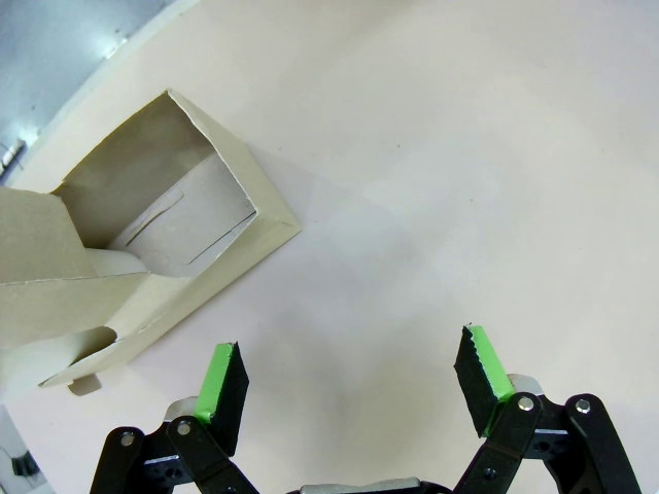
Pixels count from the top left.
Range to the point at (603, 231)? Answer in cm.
21.7
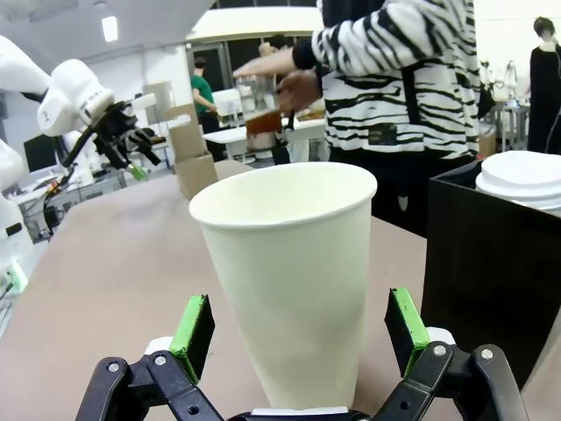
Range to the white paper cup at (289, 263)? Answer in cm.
11.9
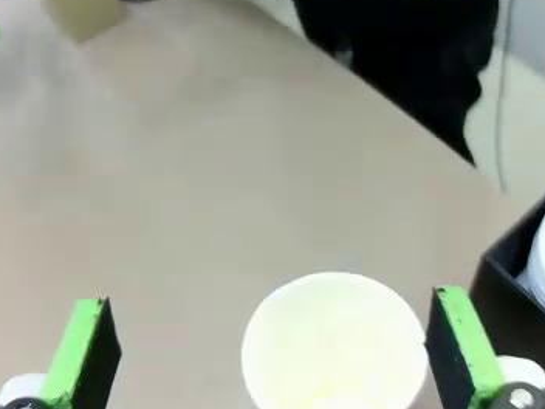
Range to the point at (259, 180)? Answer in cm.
54.6
